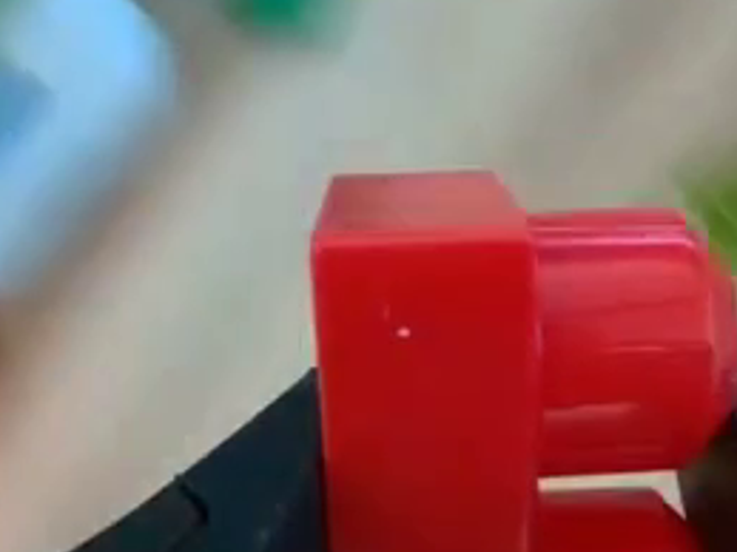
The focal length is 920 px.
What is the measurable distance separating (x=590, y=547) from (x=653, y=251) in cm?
3.0

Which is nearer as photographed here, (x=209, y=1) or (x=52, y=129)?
(x=52, y=129)

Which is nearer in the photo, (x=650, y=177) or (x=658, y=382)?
(x=658, y=382)

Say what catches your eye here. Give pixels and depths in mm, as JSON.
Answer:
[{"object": "red brick", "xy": [465, 442], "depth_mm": 78}]

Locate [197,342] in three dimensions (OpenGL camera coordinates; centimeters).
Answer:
(-5.5, -2.2, -30.7)

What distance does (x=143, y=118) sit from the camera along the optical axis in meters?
0.337

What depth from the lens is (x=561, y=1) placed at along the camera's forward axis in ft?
0.937

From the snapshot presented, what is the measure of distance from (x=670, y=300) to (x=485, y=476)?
0.90 inches

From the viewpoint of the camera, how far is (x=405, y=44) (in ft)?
0.999

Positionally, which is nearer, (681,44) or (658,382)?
(658,382)

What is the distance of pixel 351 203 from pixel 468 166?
0.200 meters

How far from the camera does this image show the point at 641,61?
27.0cm

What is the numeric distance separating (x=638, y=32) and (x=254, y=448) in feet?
0.751

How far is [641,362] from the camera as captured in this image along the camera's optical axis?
0.081 meters

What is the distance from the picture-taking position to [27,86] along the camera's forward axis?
0.293 metres

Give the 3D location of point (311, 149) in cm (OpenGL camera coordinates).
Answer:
(-1.8, 4.2, -30.9)

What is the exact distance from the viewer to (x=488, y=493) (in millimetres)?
79

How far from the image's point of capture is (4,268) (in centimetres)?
34.5
